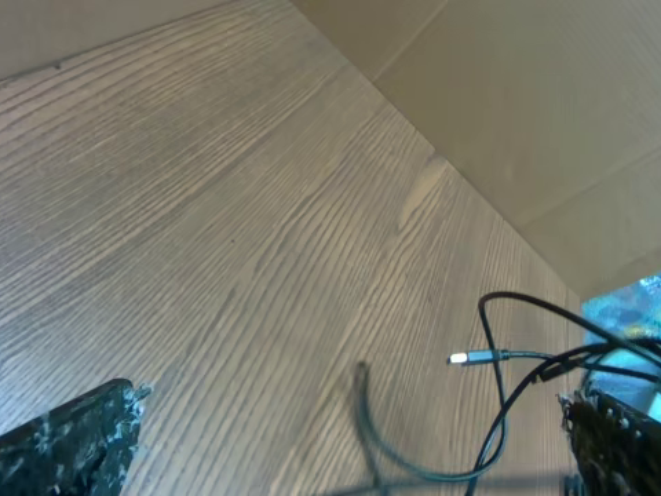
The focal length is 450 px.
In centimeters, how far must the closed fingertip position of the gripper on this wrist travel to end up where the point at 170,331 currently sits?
30.4

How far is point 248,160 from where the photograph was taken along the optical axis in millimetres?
509

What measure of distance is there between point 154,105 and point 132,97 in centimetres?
2.1

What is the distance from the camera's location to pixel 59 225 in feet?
1.174

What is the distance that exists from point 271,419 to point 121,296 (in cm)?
15.6

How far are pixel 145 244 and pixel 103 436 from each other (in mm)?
328

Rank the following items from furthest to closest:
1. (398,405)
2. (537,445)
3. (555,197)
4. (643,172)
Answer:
1. (555,197)
2. (643,172)
3. (537,445)
4. (398,405)

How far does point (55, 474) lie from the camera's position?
7.4 cm

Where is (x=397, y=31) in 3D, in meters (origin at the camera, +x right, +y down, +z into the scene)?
(0.107, -0.345, 0.705)

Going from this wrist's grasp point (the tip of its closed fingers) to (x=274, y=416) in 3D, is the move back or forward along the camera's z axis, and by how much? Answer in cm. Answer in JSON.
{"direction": "forward", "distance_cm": 28.6}

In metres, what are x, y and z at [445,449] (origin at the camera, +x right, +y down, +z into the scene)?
(0.123, 0.216, 0.470)

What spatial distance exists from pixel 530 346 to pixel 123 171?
593 millimetres

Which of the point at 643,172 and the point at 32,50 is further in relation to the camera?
the point at 643,172

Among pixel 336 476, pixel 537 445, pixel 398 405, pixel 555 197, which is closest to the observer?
pixel 336 476

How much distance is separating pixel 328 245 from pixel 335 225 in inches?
1.43

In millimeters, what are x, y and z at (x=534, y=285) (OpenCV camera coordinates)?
(361, 67, 766)

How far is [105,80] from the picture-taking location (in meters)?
0.449

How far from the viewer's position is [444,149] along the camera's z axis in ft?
2.578

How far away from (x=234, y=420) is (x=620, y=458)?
1.074 ft

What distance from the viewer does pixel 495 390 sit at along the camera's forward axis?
0.565 m

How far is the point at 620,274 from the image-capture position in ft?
2.595

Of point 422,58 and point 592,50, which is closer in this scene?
point 592,50

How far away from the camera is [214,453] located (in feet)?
1.114

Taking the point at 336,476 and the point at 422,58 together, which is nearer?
the point at 336,476

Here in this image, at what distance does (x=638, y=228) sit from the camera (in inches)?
28.61

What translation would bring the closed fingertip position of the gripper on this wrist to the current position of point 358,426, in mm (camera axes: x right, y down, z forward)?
(22, 135, 327)

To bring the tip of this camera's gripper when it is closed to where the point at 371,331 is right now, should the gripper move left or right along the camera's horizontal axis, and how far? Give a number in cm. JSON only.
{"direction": "right", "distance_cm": 4.0}
